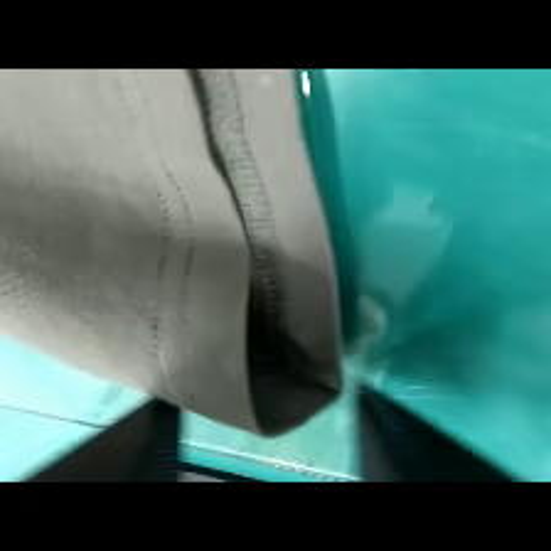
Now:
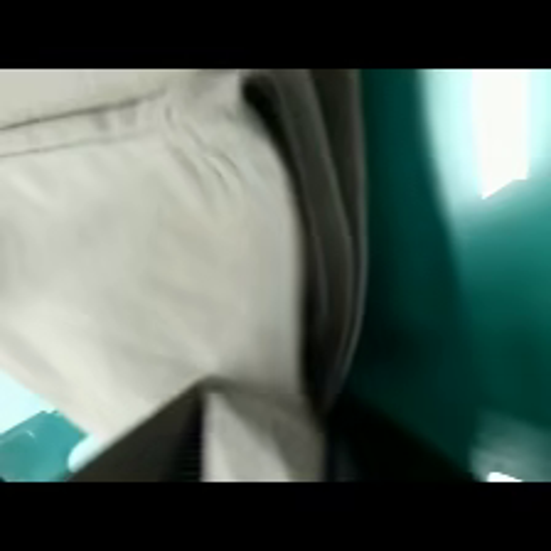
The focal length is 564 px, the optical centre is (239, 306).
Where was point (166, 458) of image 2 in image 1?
on the gripper
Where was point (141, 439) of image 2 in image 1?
on the gripper
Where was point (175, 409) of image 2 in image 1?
on the gripper
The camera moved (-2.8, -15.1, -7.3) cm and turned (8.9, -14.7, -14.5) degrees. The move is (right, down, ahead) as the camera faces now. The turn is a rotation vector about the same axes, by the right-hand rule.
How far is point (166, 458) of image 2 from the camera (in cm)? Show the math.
Same point in image 1: it moves with the camera, so can't triangulate
Depth ≈ 11.5 cm
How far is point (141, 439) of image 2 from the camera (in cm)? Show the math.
Same point in image 1: it moves with the camera, so can't triangulate
Depth ≈ 12.3 cm
